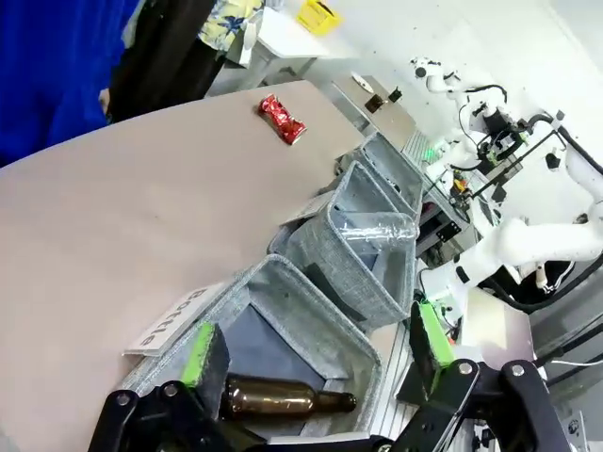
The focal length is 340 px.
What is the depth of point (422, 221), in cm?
225.6
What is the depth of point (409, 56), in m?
2.96
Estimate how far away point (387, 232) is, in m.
0.73
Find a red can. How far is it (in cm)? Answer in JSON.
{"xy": [283, 120], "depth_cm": 75.0}
